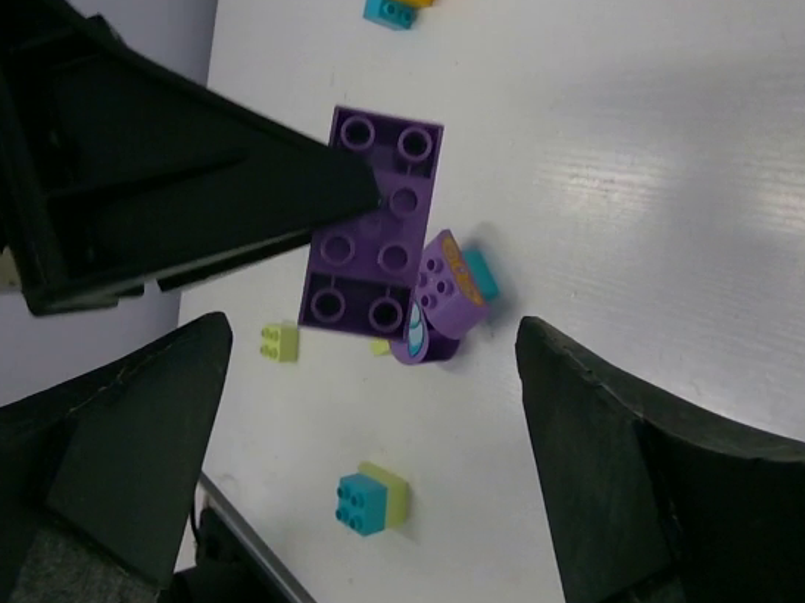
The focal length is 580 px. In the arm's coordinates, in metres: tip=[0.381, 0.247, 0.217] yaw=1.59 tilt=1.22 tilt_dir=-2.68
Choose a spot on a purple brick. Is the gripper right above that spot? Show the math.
Purple brick: pixel (361, 259)
Spot straight below the gripper: (694, 333)
Offset right in the picture ≈ -0.007 m
Offset up in the picture ≈ 0.019 m
Picture right, in the arm's axes = (cos(yaw), sin(yaw)) = (cos(1.59), sin(1.59)) = (-0.019, 1.000)
Picture up, in the arm's axes = (-sin(yaw), cos(yaw)) = (-1.000, -0.019)
Move = offset right × picture right + offset up × picture up = -0.007 × (-0.019, 1.000) + 0.019 × (-1.000, -0.019) = (-0.019, -0.007) m
New position = tip + move = (0.381, 0.247) + (-0.019, -0.007) = (0.362, 0.240) m
Distance to move = √((-0.019)² + (-0.007)²) = 0.02025 m
Lined up (within 0.02 m)? 0.02025 ≥ 0.02, so no
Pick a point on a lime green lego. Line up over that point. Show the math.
Lime green lego: pixel (398, 487)
Spot straight below the gripper: (694, 333)
Offset right in the picture ≈ -0.209 m
Offset up in the picture ≈ -0.108 m
Picture right, in the arm's axes = (cos(yaw), sin(yaw)) = (cos(1.59), sin(1.59)) = (-0.019, 1.000)
Picture up, in the arm's axes = (-sin(yaw), cos(yaw)) = (-1.000, -0.019)
Move = offset right × picture right + offset up × picture up = -0.209 × (-0.019, 1.000) + (-0.108) × (-1.000, -0.019) = (0.112, -0.207) m
New position = tip + move = (0.381, 0.247) + (0.112, -0.207) = (0.493, 0.040) m
Distance to move = √(0.112² + (-0.207)²) = 0.235 m
Lined up before moving (within 0.02 m)? 0.235 ≥ 0.02, so no
